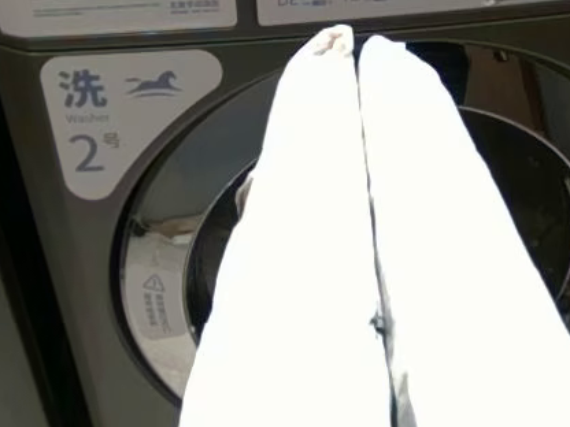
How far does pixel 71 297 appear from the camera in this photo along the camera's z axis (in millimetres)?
911

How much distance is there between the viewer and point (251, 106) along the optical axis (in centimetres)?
75.2

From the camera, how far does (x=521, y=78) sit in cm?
76.4

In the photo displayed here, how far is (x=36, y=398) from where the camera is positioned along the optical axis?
103.8 centimetres

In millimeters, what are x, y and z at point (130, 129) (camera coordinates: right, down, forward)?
(-131, -73, 762)

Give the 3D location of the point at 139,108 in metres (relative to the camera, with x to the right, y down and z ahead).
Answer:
(-0.122, -0.089, 0.749)

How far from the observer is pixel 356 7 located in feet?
2.280

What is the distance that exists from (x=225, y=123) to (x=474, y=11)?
0.742 ft

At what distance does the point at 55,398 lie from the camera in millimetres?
1082

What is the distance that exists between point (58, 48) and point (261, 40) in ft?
0.532

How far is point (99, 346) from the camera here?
0.952 metres

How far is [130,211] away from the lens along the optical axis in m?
0.825

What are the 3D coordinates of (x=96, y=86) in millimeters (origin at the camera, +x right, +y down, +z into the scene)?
(-155, -105, 734)

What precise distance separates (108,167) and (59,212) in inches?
3.02

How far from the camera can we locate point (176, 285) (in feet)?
2.900
